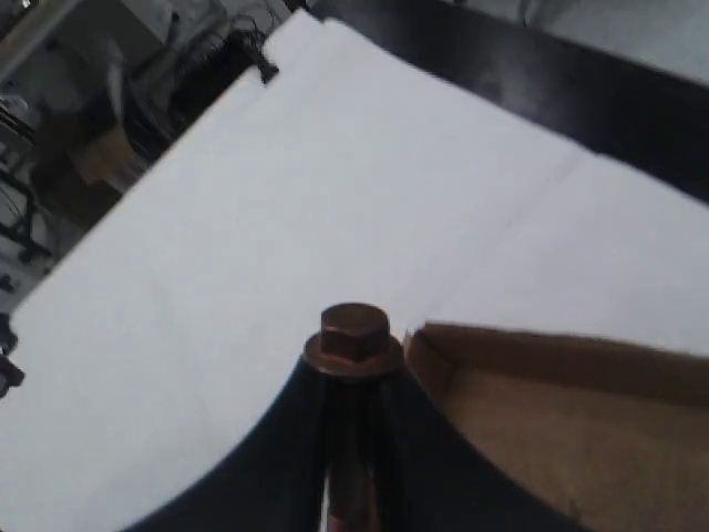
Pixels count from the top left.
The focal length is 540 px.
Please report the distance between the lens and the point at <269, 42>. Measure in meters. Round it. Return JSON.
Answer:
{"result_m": 0.63}
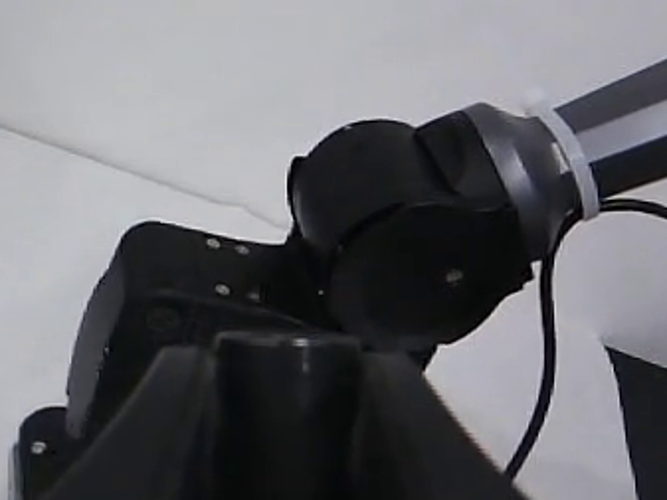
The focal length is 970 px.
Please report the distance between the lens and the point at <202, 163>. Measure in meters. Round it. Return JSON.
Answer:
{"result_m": 0.75}
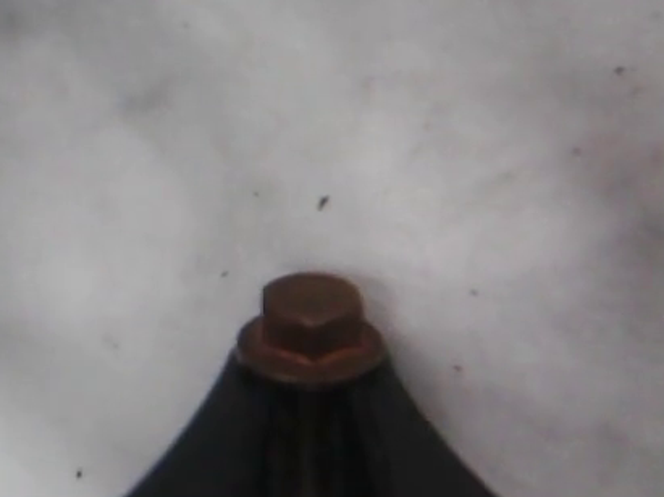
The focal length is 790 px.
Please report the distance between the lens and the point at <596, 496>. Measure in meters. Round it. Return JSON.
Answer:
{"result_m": 0.12}
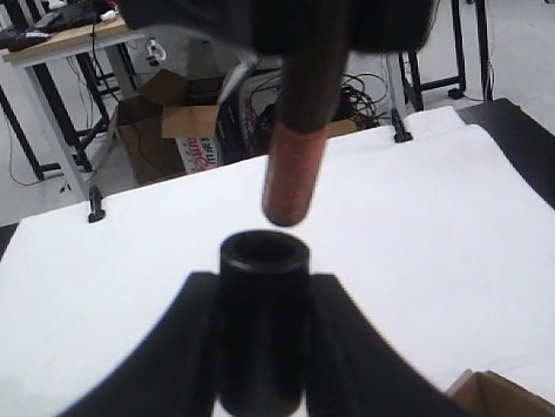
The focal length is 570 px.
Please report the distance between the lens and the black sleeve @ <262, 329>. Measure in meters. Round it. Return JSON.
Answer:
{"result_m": 0.11}
